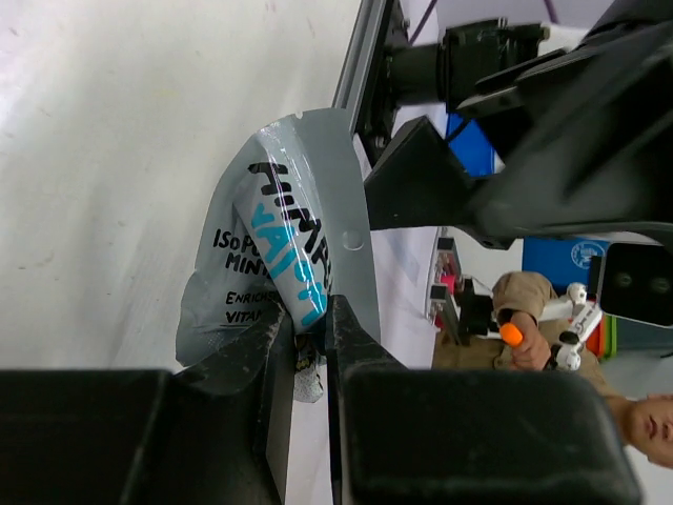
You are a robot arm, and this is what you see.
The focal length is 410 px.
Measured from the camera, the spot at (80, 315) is 15.9 cm away.
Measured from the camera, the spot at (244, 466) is 6.5 cm away.
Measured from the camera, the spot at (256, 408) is 6.8 cm away.
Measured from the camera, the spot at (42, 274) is 14.5 cm away.
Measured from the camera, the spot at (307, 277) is 12.1 cm away.
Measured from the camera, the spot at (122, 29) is 16.8 cm away.
